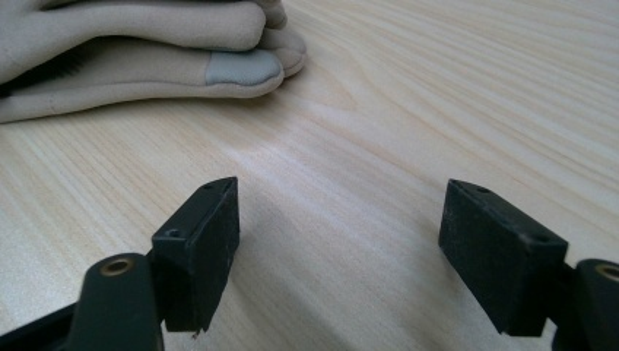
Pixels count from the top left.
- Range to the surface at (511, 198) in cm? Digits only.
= 11.7
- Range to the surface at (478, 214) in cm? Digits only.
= 7.5
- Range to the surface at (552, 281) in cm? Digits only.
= 6.0
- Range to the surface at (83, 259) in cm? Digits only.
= 10.6
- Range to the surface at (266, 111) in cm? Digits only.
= 13.7
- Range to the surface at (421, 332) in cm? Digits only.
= 9.5
